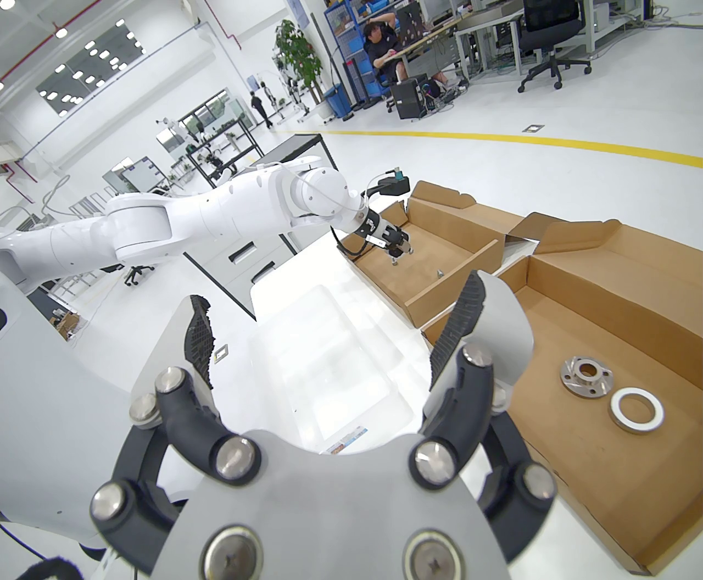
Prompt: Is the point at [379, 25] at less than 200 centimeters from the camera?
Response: No

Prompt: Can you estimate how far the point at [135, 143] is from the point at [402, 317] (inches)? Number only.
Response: 249.5

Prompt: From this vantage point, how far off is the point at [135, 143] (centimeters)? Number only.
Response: 478.7

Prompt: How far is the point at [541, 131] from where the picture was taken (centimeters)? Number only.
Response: 195.8

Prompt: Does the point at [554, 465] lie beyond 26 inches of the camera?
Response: No

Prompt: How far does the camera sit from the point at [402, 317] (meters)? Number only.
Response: 0.523

